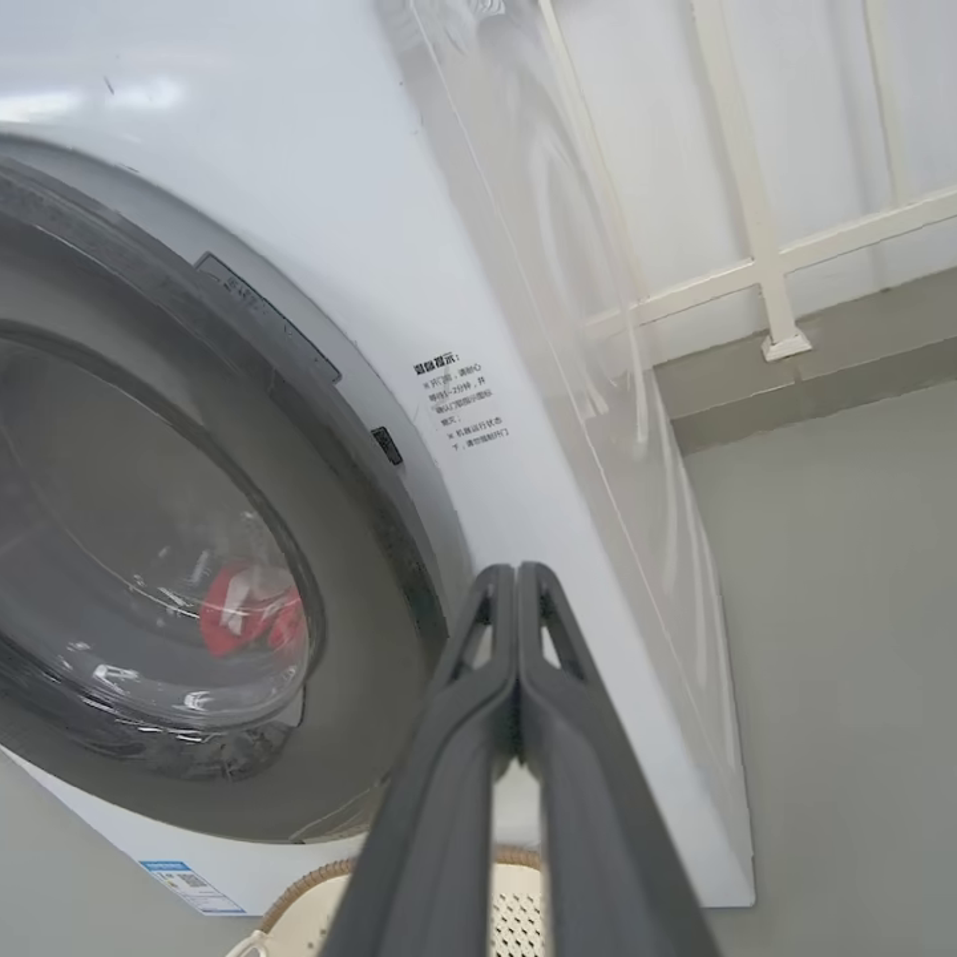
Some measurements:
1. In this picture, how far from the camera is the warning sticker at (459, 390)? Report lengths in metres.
roughly 0.303 m
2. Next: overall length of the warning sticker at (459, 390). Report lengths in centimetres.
roughly 4.6 cm
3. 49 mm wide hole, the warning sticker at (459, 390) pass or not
yes
